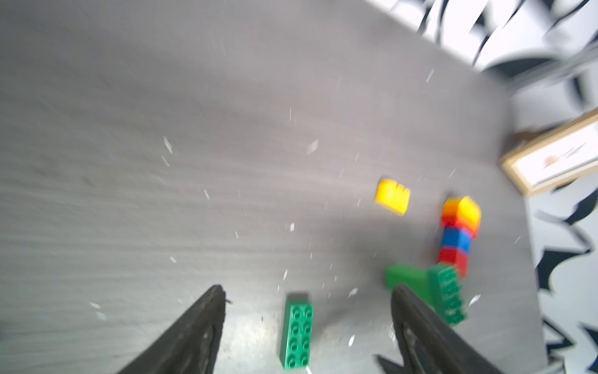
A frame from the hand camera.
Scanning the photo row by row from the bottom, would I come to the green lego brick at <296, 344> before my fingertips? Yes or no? Yes.
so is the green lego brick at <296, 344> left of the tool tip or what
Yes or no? Yes
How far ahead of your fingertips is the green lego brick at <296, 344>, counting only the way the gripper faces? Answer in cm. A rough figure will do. Looks like 7 centimetres.
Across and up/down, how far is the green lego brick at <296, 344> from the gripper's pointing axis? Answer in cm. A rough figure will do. The gripper should go 1 centimetre to the left and 18 centimetres down.
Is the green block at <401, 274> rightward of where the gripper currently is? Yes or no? Yes
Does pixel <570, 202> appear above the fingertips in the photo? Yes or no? Yes.
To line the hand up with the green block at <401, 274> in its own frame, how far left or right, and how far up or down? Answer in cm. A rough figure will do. The sideways and vertical offset from the gripper's axis to the green block at <401, 274> is 14 centimetres right and 16 centimetres down.
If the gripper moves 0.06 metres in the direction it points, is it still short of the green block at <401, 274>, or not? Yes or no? Yes
